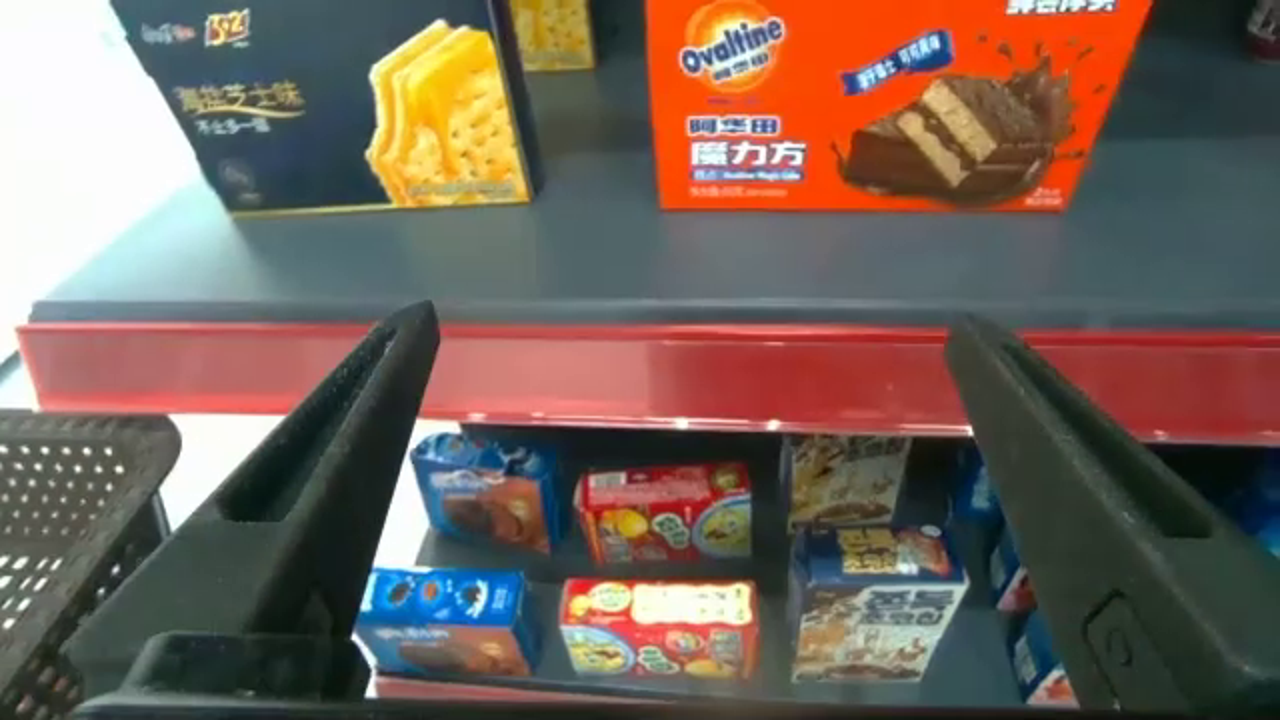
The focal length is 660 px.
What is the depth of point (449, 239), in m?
0.277
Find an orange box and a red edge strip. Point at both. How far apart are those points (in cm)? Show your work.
Orange box: at (789, 139), depth ~ 23.8 cm
Red edge strip: at (807, 379), depth ~ 22.9 cm
Gap across the image ~ 8.7 cm
Depth gap = 23.8 - 22.9 = 0.9 cm
Total distance = sqrt(gap across the image**2 + depth gap**2) = sqrt(8.7**2 + 0.9**2) = 8.7 cm
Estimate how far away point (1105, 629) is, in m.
0.082
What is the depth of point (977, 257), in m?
0.241
